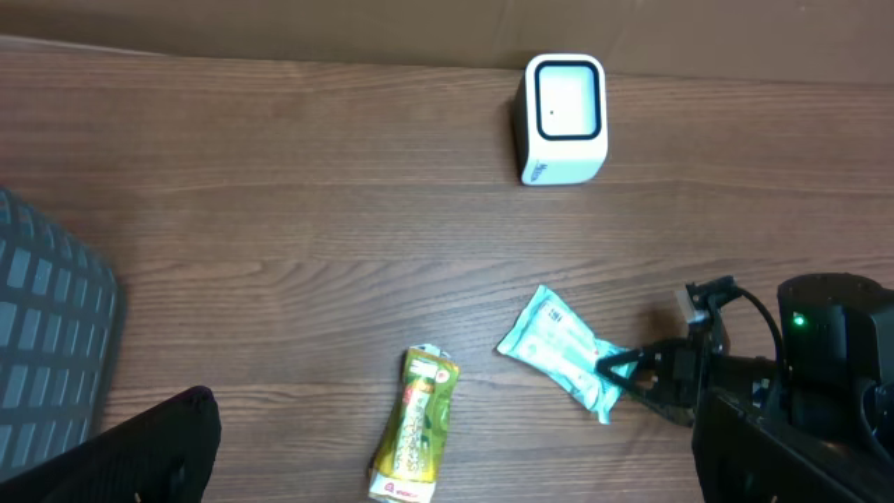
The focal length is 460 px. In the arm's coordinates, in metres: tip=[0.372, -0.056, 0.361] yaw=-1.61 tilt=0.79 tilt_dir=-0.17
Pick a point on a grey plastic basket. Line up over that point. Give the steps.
Grey plastic basket: at (60, 292)
Spot straight below the gripper: (397, 407)
Offset right in the image ≈ -0.252 m
Offset up in the image ≈ 0.076 m
Image right, in the arm's axes = (cos(yaw), sin(yaw)) = (cos(-1.61), sin(-1.61)) = (-0.039, -0.999)
Image up, in the arm's axes = (-sin(yaw), cos(yaw)) = (0.999, -0.039)
Move = offset right × image right + offset up × image up = -0.252 × (-0.039, -0.999) + 0.076 × (0.999, -0.039) = (0.086, 0.249) m
Goal = tip + move = (0.372, -0.056) + (0.086, 0.249) = (0.458, 0.193) m
Length of the move = √(0.086² + 0.249²) = 0.263 m
Lined up before moving (within 0.02 m)? 0.263 ≥ 0.02, so no
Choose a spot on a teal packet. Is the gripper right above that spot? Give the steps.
Teal packet: at (551, 340)
Spot straight below the gripper: (397, 407)
Offset right in the image ≈ 0.153 m
Offset up in the image ≈ 0.068 m
Image right, in the arm's axes = (cos(yaw), sin(yaw)) = (cos(-1.61), sin(-1.61)) = (-0.039, -0.999)
Image up, in the arm's axes = (-sin(yaw), cos(yaw)) = (0.999, -0.039)
Move = offset right × image right + offset up × image up = 0.153 × (-0.039, -0.999) + 0.068 × (0.999, -0.039) = (0.062, -0.155) m
Goal = tip + move = (0.372, -0.056) + (0.062, -0.155) = (0.434, -0.211) m
Length of the move = √(0.062² + (-0.155)²) = 0.167 m
Lined up (within 0.02 m)? 0.167 ≥ 0.02, so no
